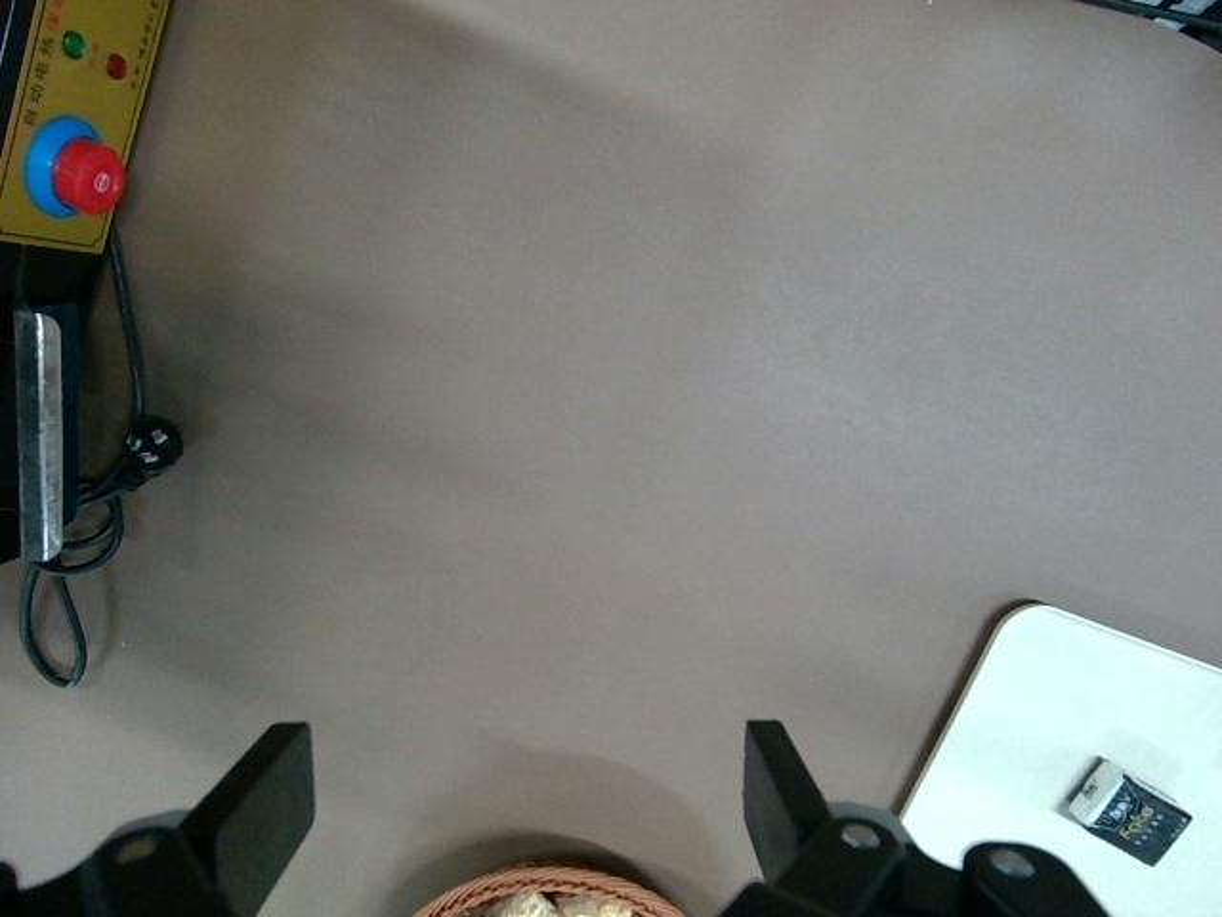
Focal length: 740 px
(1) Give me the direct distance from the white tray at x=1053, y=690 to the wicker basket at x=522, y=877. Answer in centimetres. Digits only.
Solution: 40.9
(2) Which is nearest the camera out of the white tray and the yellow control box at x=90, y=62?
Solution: yellow control box
